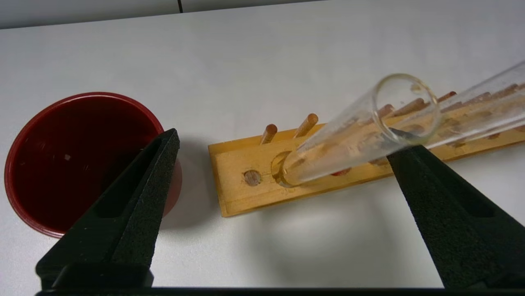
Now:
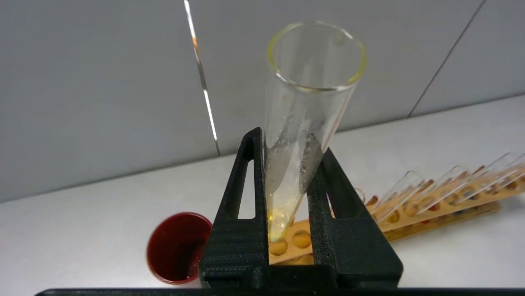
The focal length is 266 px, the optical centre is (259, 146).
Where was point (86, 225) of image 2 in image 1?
out of view
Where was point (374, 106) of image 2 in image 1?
out of view
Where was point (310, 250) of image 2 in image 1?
[348, 180]
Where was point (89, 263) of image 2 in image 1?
out of view
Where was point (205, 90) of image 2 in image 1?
out of view
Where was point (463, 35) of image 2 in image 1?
out of view
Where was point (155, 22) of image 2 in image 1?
out of view
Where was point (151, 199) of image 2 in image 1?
[51, 75]
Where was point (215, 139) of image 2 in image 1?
out of view
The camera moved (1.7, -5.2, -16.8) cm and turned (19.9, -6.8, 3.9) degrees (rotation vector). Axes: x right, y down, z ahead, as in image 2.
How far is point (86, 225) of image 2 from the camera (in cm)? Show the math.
Match in image 1: out of view, so can't triangulate
Depth by eye ≈ 41.9 cm
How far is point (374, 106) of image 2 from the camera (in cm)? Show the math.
Match in image 1: out of view, so can't triangulate
Depth by eye ≈ 49.0 cm
